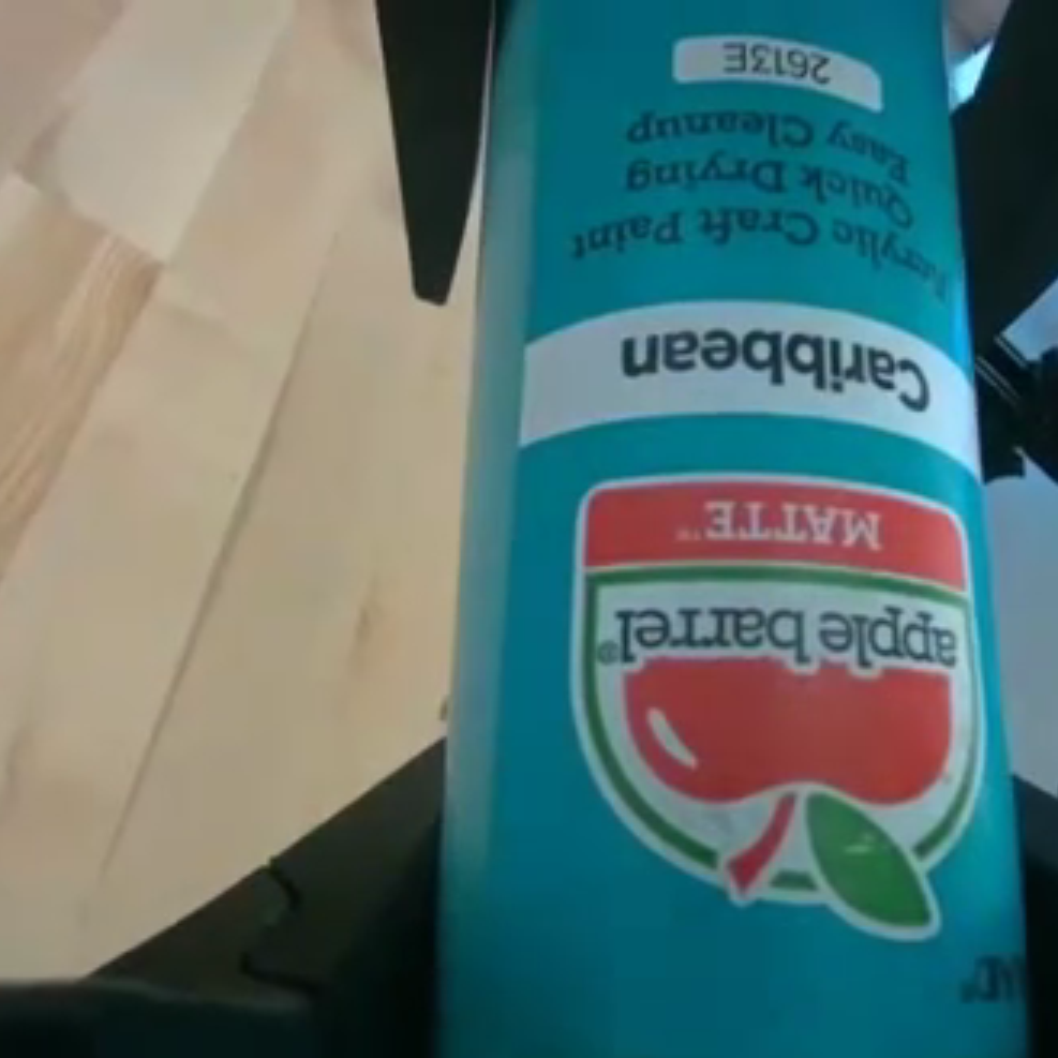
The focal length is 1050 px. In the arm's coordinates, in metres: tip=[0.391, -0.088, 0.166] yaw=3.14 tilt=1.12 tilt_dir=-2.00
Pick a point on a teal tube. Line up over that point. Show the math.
Teal tube: at (731, 879)
Going straight down, the gripper lands at: (125, 1039)
Error right in the image ≈ -0.025 m, after correcting for the viewing angle (in raw pixels, the point is right of the landing spot)
Error up in the image ≈ -0.024 m, after correcting for the viewing angle (in raw pixels, the point is above the landing spot)
Image right, in the arm's axes = (cos(yaw), sin(yaw)) = (cos(3.14), sin(3.14)) = (-1.000, 0.002)
Image up, in the arm's axes = (-sin(yaw), cos(yaw)) = (-0.002, -1.000)
Move = error right × image right + error up × image up = -0.025 × (-1.000, 0.002) + (-0.024) × (-0.002, -1.000) = (0.025, 0.024) m
Target = tip + move = (0.391, -0.088) + (0.025, 0.024) = (0.416, -0.064) m
Length of the move = √(0.025² + 0.024²) = 0.035 m
Already lined up (within 0.02 m)? 0.035 ≥ 0.02, so no
